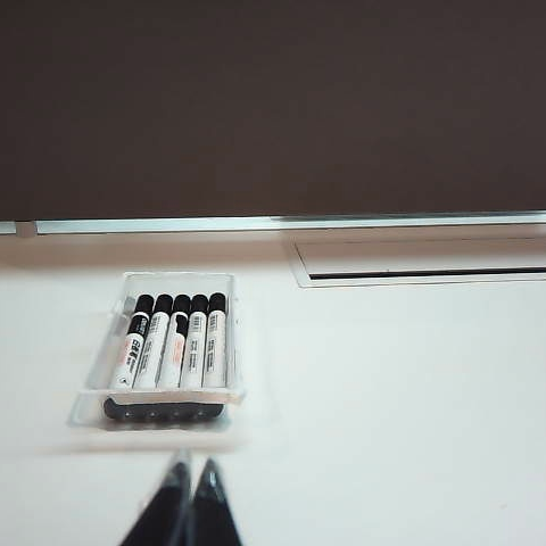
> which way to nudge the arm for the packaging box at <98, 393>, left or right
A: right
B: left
B
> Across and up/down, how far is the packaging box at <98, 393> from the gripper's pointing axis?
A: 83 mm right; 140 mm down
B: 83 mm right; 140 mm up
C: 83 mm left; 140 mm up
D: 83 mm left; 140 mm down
D
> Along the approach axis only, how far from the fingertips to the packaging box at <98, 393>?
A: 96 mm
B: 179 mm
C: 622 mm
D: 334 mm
B
